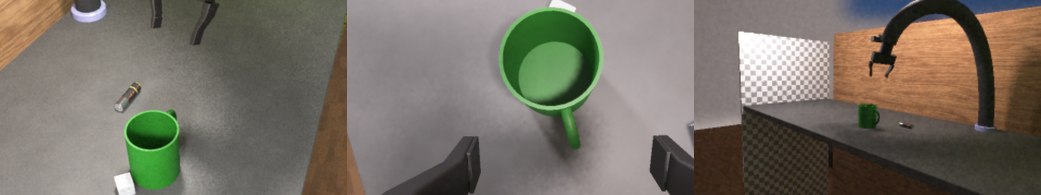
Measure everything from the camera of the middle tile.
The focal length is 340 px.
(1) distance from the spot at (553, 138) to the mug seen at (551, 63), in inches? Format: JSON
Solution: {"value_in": 3.2}
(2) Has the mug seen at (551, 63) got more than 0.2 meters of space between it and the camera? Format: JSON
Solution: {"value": true}
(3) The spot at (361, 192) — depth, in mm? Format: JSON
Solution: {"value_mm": 1363}
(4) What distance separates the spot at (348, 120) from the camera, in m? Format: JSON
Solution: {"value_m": 0.400}
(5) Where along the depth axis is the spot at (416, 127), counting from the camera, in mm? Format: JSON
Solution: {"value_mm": 389}
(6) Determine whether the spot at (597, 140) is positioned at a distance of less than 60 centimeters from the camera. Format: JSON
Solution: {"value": true}
